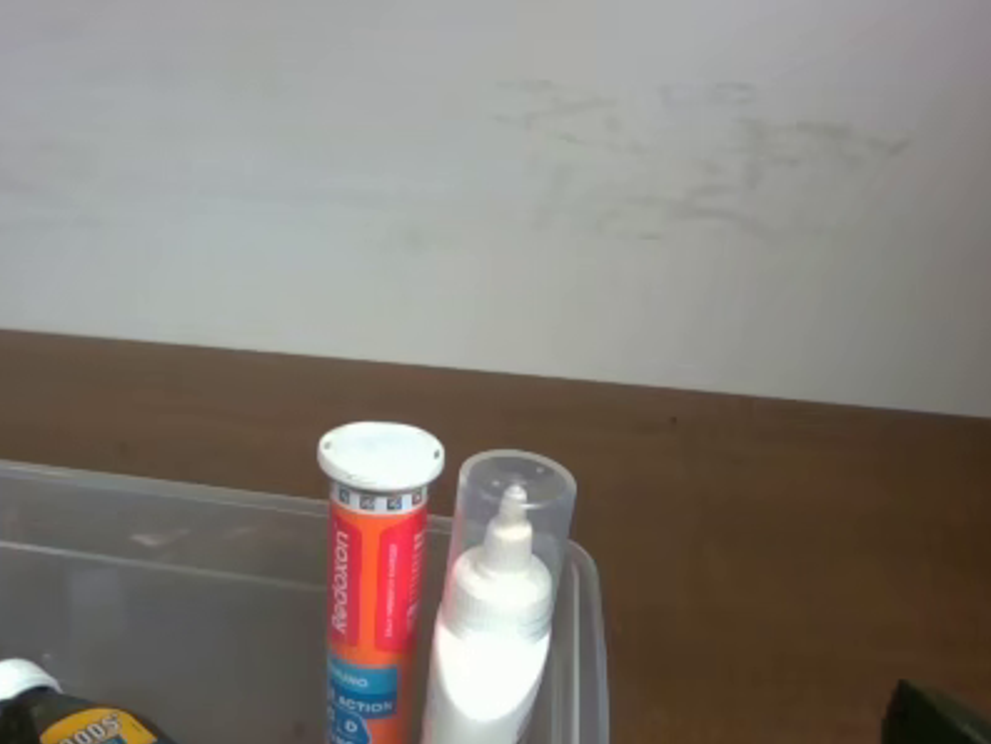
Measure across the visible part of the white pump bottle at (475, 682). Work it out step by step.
Actual size ≈ 2.7 cm
Edges: (431, 676), (534, 691)
Size in the image = √((534 − 431)² + (691 − 676)²) = 104 px
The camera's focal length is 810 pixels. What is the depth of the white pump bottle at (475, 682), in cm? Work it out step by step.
Depth = focal length × actual size ÷ size in the image = 810 × 2.7 ÷ 104 = 21.0 cm
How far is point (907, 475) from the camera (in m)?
0.514
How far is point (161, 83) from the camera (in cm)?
55.8
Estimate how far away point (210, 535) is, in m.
0.282
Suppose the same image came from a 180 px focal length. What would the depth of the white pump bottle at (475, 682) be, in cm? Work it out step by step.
Depth = focal length × actual size ÷ size in the image = 180 × 2.7 ÷ 104 = 4.7 cm
